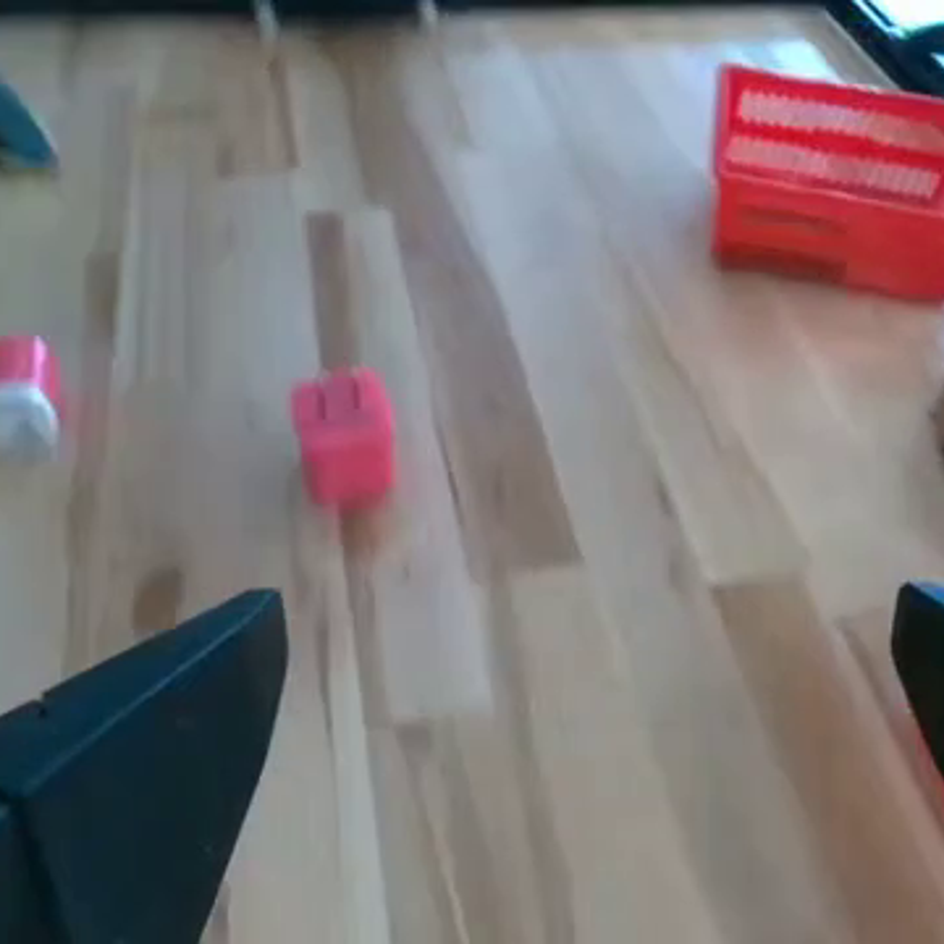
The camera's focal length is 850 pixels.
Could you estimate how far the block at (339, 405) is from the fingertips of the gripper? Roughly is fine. 9 in.
